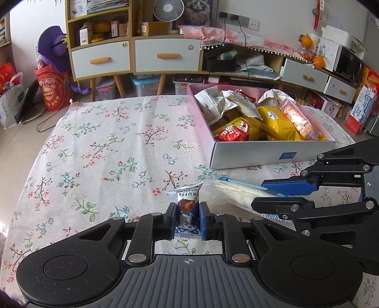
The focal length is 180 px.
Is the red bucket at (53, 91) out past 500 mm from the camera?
Yes
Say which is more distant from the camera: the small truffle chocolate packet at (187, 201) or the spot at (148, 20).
Seen from the camera, of the small truffle chocolate packet at (187, 201) and the spot at (148, 20) the further one is the spot at (148, 20).
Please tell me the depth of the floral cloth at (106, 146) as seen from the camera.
The picture puts the floral cloth at (106, 146) at a depth of 258 mm.
